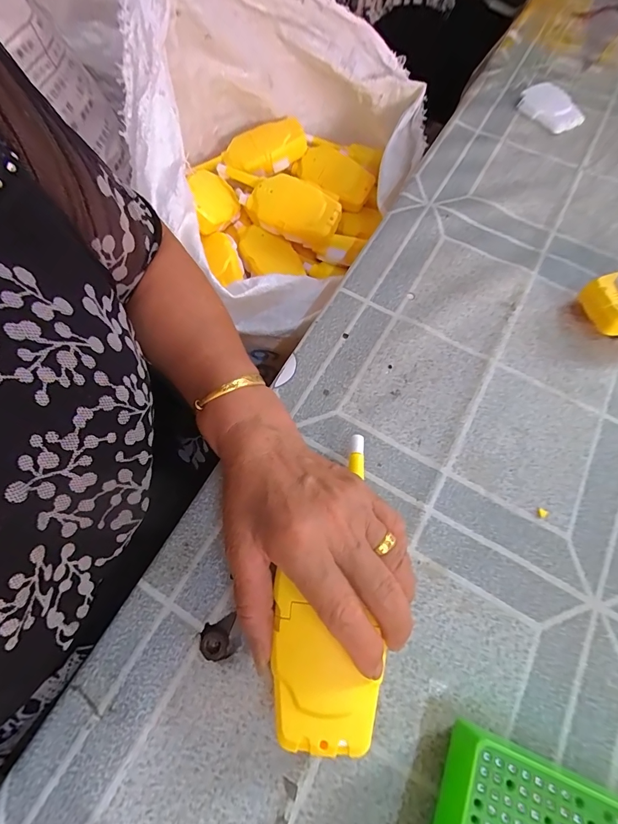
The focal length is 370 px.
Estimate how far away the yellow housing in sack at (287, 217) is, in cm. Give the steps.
Opposite edges: (252, 190), (336, 229)
Real size ≈ 11.4 cm
Apparent size = √((336 − 252)² + (229 − 190)²) = 93 px
Distance from the camera = focal length × real size ÷ apparent size = 370 × 11.4 ÷ 93 = 45.4 cm
